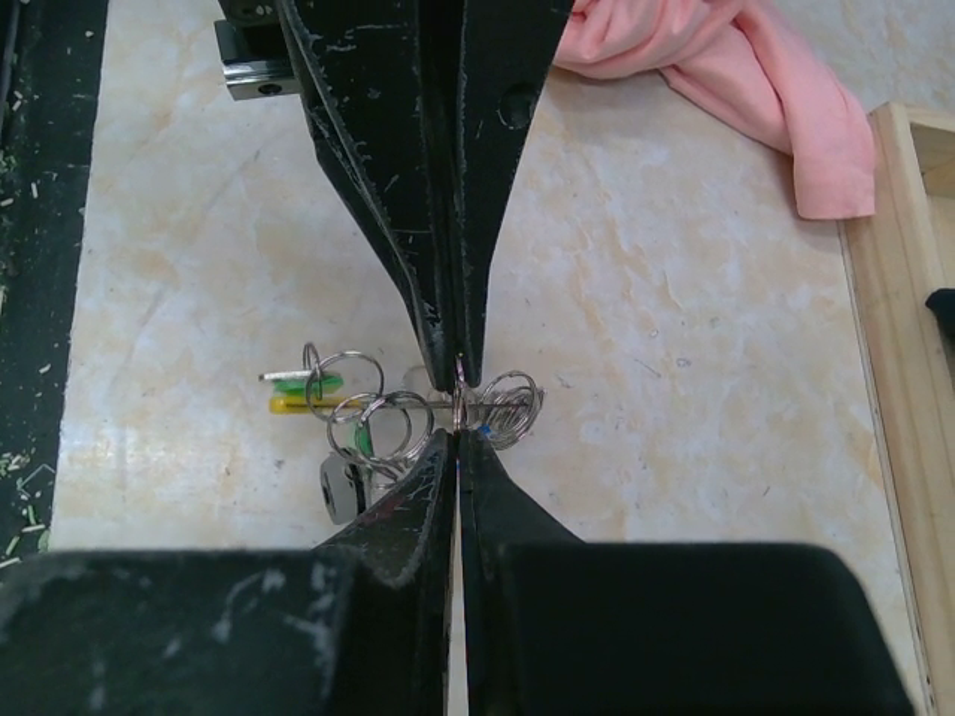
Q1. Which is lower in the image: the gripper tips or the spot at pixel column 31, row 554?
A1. The spot at pixel column 31, row 554.

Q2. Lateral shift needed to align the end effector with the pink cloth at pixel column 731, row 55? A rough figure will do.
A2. Right by 17 cm.

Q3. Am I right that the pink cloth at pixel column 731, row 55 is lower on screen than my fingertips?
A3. No.

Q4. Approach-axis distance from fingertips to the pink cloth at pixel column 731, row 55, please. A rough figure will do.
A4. 31 cm.

